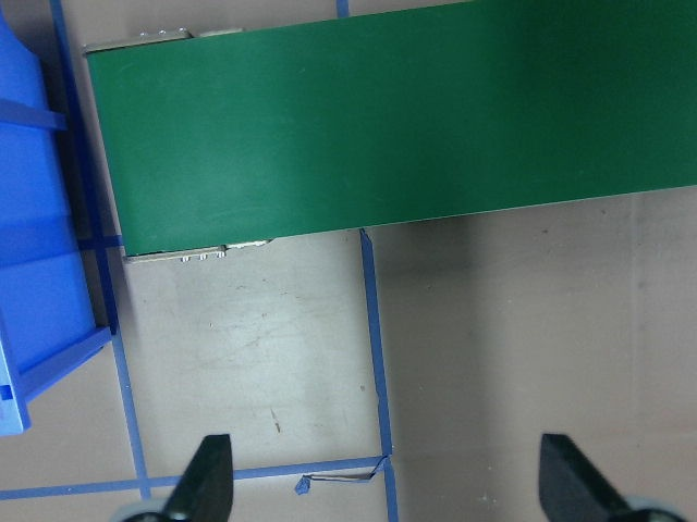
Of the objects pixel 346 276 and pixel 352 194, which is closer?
pixel 352 194

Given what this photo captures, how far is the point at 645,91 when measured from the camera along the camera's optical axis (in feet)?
1.209

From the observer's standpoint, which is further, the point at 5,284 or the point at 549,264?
the point at 549,264

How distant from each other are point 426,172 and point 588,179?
0.397 feet

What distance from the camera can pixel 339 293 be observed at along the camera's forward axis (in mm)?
459

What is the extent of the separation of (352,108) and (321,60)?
0.040m

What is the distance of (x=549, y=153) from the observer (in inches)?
14.70

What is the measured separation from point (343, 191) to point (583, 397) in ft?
0.993

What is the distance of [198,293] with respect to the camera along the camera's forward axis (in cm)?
45.9

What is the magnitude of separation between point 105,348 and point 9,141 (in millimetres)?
196

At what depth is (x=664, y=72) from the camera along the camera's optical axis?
36.7 centimetres

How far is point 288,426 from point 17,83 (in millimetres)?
366

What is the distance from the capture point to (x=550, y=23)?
36.1cm

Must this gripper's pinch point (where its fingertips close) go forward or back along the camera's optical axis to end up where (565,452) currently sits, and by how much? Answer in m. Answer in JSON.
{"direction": "back", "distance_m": 0.030}

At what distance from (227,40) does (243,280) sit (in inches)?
7.86

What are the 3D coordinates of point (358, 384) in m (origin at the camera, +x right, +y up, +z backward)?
(0.007, -0.114, -0.473)

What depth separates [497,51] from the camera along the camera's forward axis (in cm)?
36.3

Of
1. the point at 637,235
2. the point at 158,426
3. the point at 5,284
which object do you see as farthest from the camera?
the point at 158,426

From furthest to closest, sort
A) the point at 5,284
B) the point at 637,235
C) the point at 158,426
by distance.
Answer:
the point at 158,426
the point at 637,235
the point at 5,284

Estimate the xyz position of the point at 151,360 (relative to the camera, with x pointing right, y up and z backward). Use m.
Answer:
(-0.185, -0.091, -0.470)

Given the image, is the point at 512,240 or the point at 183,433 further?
the point at 183,433

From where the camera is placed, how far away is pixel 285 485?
1.605ft

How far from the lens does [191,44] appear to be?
0.360 meters

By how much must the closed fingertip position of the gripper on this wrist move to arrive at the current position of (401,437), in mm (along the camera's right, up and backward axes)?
(35, -109, -321)

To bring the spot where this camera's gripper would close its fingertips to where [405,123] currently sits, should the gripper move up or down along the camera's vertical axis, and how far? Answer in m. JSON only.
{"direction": "up", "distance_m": 0.160}

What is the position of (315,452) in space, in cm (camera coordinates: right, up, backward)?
(-3.5, -18.2, -48.4)

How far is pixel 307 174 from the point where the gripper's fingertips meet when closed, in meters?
0.252
